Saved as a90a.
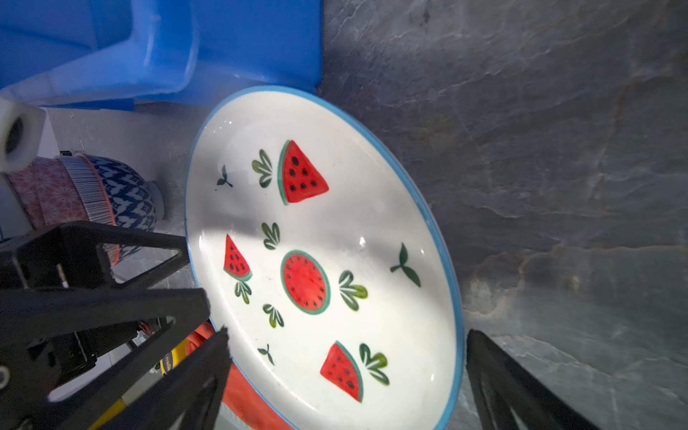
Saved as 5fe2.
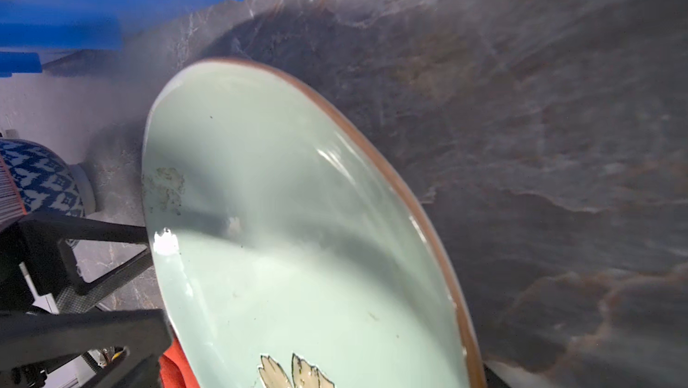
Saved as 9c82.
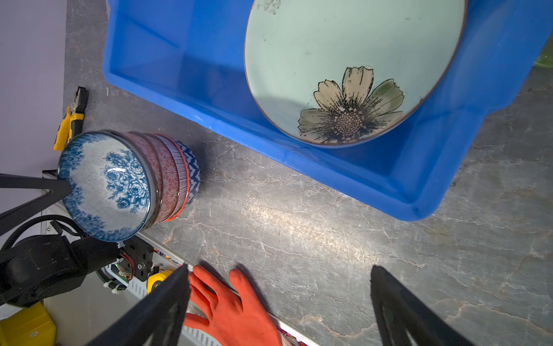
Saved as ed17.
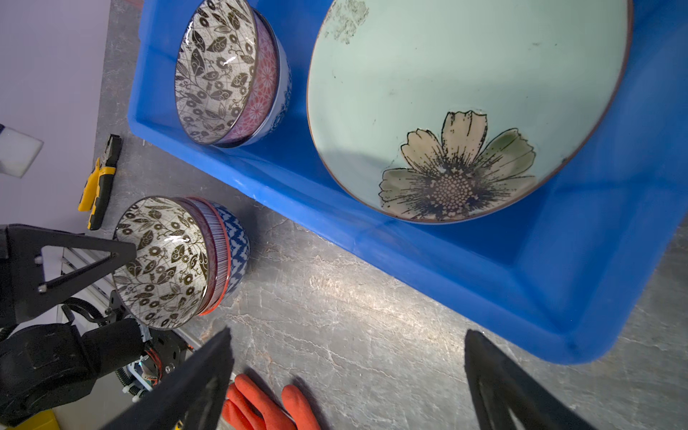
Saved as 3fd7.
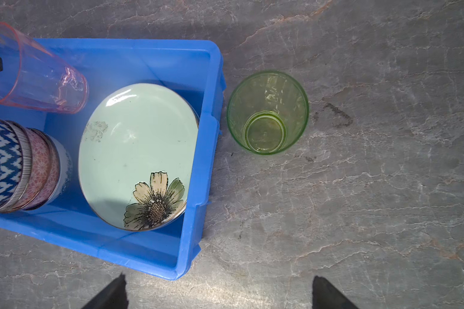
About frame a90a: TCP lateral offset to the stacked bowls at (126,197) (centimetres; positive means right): -22.3
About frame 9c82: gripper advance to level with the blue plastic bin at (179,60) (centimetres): 28.0
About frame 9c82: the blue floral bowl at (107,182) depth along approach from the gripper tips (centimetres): 15.5
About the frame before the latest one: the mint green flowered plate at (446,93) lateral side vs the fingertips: right
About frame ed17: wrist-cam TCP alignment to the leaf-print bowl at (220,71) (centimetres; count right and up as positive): (-13.0, 9.3)
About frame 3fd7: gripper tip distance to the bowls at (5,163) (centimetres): 28.8
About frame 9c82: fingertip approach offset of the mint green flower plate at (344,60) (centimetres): 15.9
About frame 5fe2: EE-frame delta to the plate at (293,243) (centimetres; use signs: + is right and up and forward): (-0.5, 1.2, 4.8)
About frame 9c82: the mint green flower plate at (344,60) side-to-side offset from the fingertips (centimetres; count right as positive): 6.8
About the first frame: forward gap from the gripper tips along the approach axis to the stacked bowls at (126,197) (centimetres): 16.3
